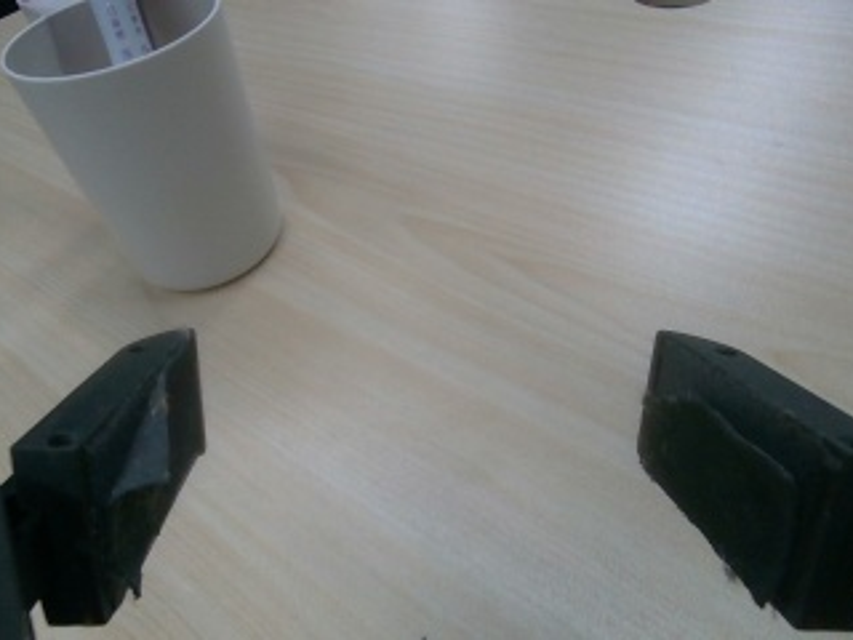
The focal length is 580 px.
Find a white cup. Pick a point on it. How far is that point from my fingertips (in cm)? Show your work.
Where the fingertips would meet: at (412, 353), depth ≈ 11.2 cm
White cup: at (145, 124), depth ≈ 18.4 cm
Forward = object depth - fingertip depth = 18.4 - 11.2 = 7.2 cm
Right of the fingertips ≈ -7.9 cm
Down from the fingertips ≈ -6.9 cm
Distance = √(forward² + right² + down²) = √(7.2² + (-7.9)² + (-6.9)²) = 12.7 cm
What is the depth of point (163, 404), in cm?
8.3
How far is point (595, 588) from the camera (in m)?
0.15
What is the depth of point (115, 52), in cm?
19.5
